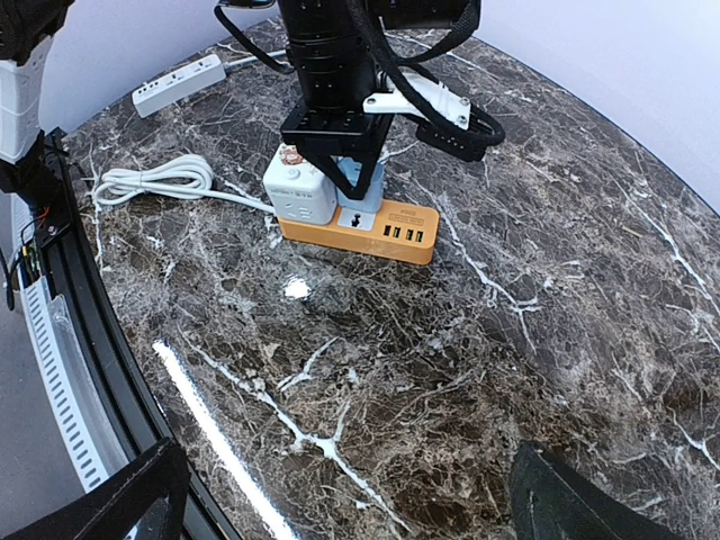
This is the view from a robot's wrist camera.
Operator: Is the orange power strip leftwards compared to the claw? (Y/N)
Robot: N
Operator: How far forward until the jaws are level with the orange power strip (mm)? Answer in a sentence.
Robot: The gripper's remaining advance to be level with the orange power strip is 278 millimetres.
